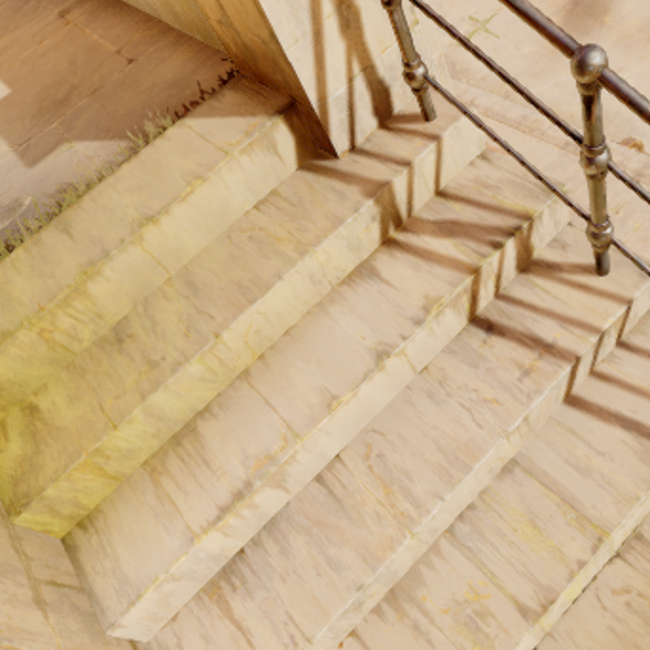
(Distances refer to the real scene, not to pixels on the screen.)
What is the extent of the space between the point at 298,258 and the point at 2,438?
134cm

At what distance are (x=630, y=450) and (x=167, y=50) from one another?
3236 mm

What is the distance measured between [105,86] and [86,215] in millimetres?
1291

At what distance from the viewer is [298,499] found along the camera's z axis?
238cm

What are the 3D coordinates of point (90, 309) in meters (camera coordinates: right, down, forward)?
(-0.91, -0.05, 2.62)

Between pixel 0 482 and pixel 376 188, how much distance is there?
181 centimetres

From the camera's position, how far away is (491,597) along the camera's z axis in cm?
205

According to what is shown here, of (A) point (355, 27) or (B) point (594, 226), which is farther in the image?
(A) point (355, 27)

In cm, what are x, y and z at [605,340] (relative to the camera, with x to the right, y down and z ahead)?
(112, 6, 226)

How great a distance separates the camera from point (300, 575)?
221cm

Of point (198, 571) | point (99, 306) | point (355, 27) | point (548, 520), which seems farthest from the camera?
point (99, 306)

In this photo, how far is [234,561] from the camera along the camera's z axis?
92.7 inches

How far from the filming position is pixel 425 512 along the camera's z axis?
2.13 meters

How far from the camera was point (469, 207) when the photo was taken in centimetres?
256

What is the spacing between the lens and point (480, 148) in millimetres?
2707

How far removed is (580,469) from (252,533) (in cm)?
127

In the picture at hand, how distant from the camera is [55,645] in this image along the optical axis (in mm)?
1938

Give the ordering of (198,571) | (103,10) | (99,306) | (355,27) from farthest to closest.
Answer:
(103,10)
(99,306)
(355,27)
(198,571)

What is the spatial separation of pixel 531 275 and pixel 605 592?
4.23ft

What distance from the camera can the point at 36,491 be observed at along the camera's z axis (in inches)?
92.8

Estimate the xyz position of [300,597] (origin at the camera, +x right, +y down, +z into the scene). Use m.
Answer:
(-0.07, 0.97, 2.16)

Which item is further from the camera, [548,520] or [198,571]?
[198,571]

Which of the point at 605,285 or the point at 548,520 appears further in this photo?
the point at 605,285
